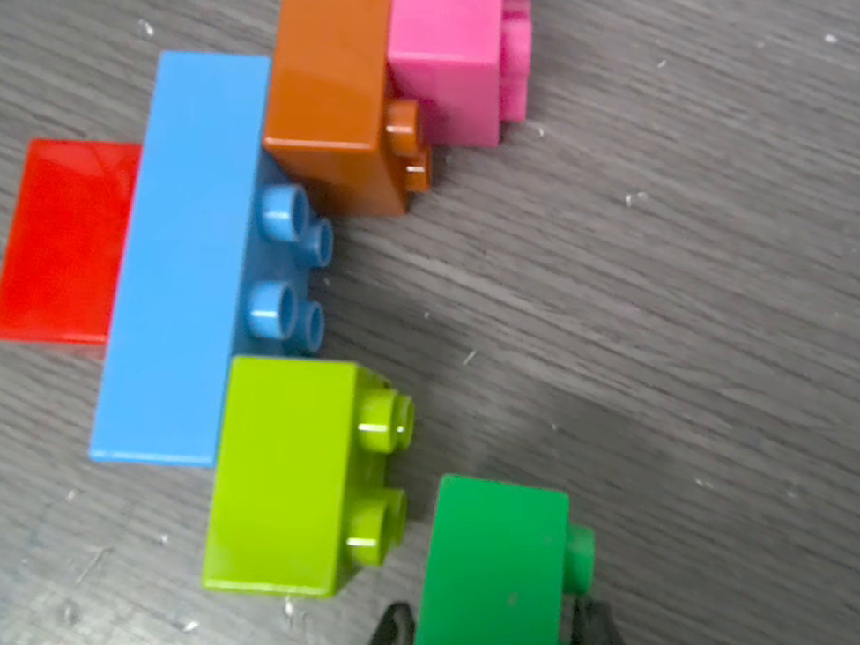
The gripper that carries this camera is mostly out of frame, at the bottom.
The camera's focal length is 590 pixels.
How far forward of the tool tip is the long blue brick at x=184, y=255, along the tool axis, in millimeters? Leave out the unit.
19
Lining up with the green brick at x=493, y=556 — what's the left/right and up/down move for the gripper, in millimeters?
left 4 and up 24
Find the depth of the green brick at x=493, y=556. [millimeters] Leave out the unit.
79
how far is the long blue brick at x=184, y=255 off the gripper centerline, left or right, in millimeters?
left 50
In the wrist cam, what up/down offset separates the end effector's pointing axis from the long blue brick at x=184, y=255, in millimeters?
up 53
